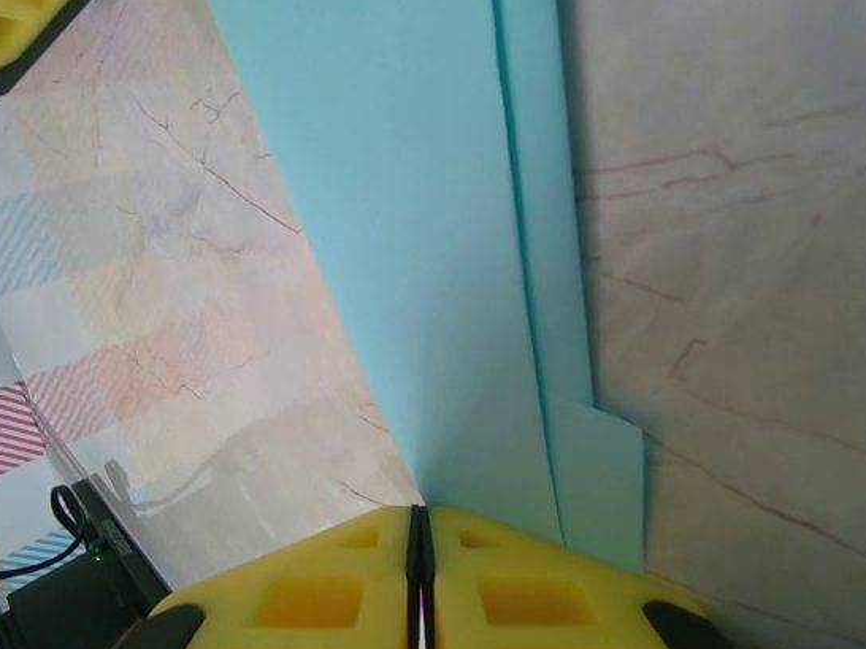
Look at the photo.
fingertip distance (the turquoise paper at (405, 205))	5.1cm
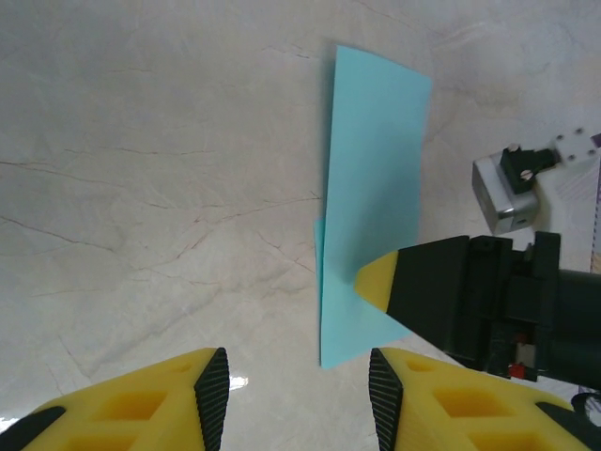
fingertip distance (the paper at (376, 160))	18.3cm
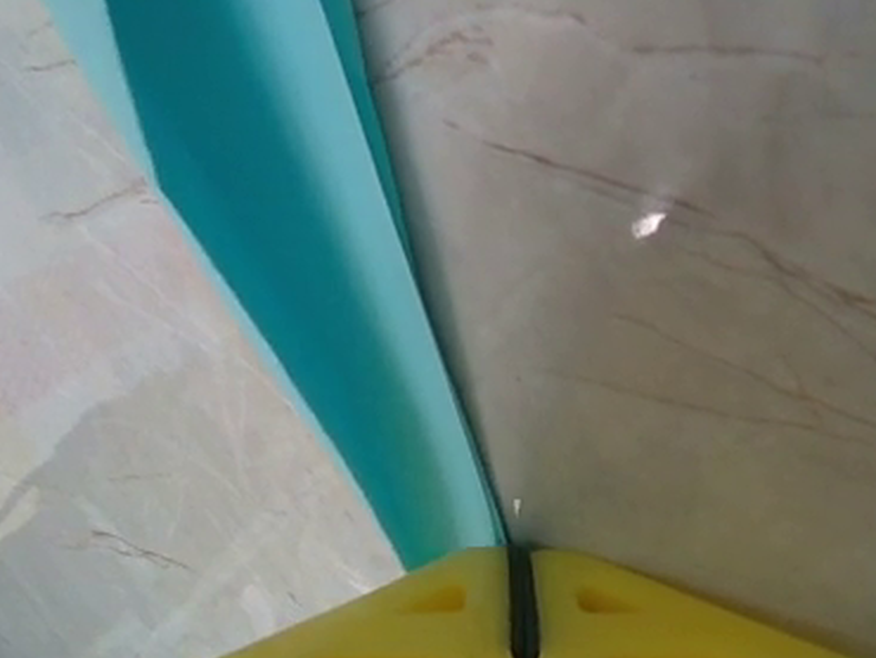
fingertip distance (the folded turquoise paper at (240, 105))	5.5cm
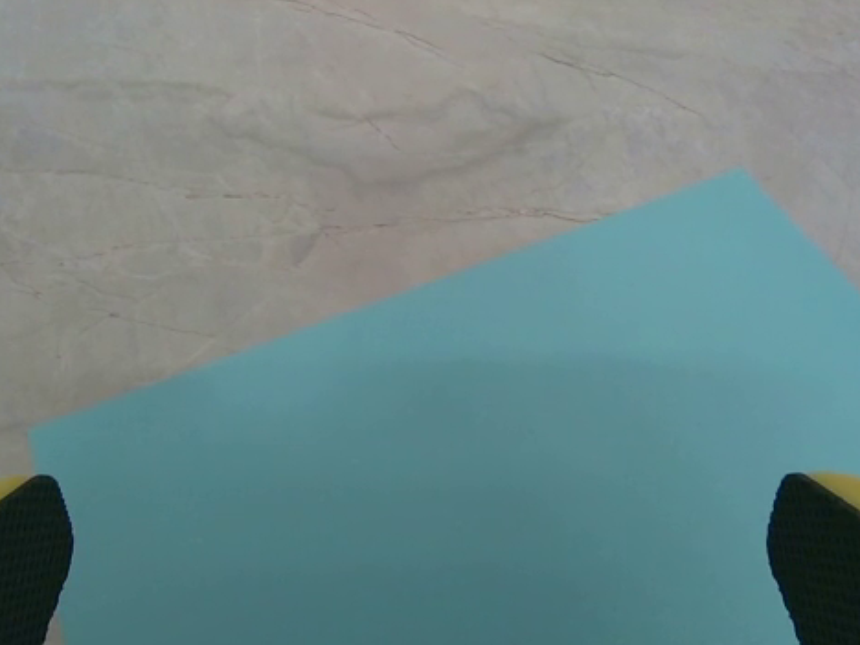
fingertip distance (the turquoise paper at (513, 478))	6.0cm
